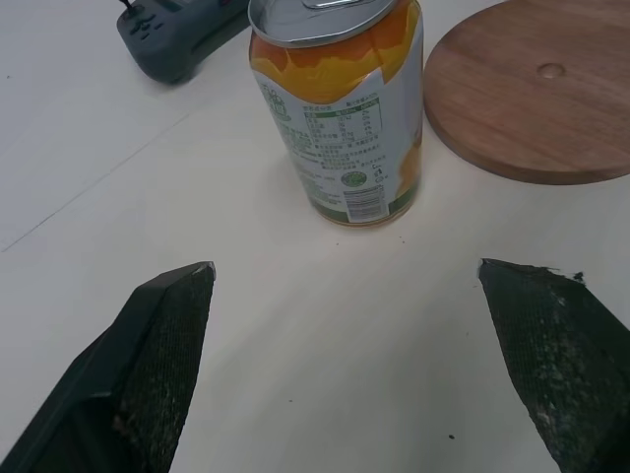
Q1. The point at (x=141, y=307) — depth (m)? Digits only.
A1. 0.070

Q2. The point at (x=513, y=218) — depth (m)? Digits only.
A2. 0.193

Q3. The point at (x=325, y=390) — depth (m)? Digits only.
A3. 0.177

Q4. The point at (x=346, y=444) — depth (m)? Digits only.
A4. 0.164

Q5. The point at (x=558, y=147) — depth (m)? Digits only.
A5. 0.194

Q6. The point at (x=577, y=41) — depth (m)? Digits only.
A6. 0.223

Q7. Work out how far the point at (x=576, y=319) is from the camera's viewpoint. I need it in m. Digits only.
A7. 0.066

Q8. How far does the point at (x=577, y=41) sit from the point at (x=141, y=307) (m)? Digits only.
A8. 0.271

